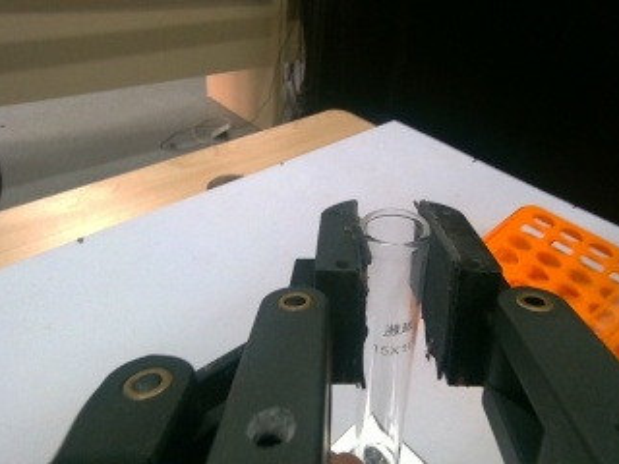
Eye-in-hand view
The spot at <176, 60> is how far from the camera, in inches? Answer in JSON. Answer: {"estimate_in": 60.0}
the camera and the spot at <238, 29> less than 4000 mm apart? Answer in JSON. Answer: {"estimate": true}
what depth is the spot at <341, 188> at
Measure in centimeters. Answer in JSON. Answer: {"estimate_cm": 41.9}
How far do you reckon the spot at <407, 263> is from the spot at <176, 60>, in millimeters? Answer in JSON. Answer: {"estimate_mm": 1639}
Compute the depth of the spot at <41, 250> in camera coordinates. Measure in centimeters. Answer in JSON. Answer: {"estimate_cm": 35.2}
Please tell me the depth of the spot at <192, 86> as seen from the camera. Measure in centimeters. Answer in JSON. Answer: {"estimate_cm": 233.5}
